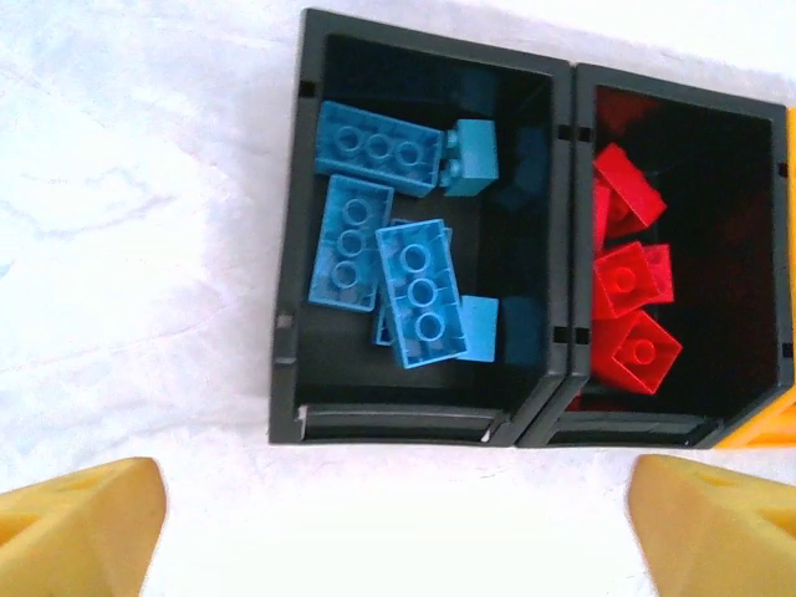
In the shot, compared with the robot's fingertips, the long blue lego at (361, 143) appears higher.
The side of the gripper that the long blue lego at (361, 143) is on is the left.
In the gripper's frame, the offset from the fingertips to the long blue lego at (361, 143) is 1.5 cm left, 3.5 cm up and 18.8 cm forward.
